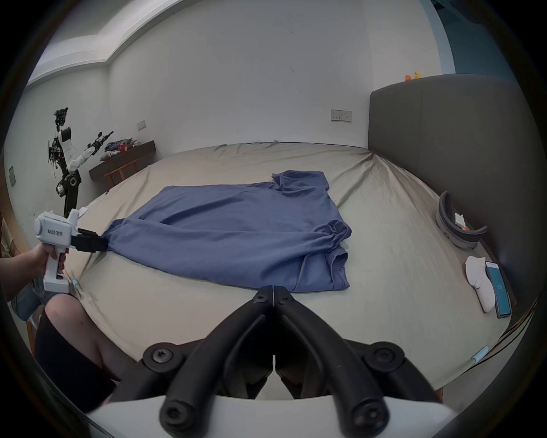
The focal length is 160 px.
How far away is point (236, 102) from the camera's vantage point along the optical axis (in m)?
1.13

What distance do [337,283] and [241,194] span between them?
0.34 m

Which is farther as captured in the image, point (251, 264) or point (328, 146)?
point (328, 146)

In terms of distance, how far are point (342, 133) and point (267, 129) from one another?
0.63 m

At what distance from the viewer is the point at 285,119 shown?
116.7 centimetres

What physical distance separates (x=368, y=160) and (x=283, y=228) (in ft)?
2.38

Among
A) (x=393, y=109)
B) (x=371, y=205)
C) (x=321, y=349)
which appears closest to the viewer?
(x=321, y=349)

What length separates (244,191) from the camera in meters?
0.46

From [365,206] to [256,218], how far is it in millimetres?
271

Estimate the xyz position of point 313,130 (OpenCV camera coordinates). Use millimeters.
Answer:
(329, -732, 1176)

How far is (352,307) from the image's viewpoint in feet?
0.57

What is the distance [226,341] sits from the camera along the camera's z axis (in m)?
0.05

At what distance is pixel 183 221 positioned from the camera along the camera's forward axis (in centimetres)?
36.1

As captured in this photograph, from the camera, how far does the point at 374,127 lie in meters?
0.93

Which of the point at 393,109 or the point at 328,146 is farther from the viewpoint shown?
the point at 328,146

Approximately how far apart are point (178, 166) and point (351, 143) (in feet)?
4.35

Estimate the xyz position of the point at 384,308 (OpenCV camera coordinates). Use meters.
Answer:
(0.149, 0.119, 0.161)

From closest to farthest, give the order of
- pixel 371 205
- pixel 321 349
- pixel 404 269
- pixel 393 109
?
pixel 321 349 < pixel 404 269 < pixel 371 205 < pixel 393 109

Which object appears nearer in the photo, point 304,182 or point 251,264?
point 251,264

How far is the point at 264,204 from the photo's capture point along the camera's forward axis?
39.2 cm

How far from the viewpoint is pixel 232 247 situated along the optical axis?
0.865ft

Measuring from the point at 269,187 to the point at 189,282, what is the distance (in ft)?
1.12

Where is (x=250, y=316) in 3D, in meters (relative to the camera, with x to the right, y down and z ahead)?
(-0.011, 0.048, 0.071)
